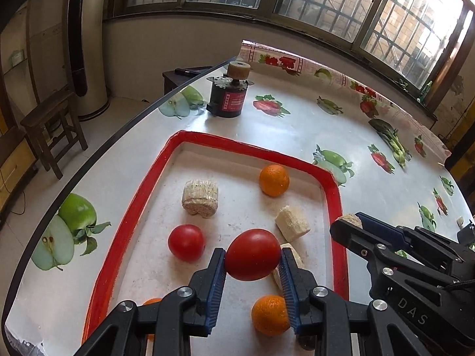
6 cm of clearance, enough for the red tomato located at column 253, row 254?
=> Yes.
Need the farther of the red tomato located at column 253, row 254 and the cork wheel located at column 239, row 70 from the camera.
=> The cork wheel.
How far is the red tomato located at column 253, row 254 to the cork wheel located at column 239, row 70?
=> 26.7 cm.
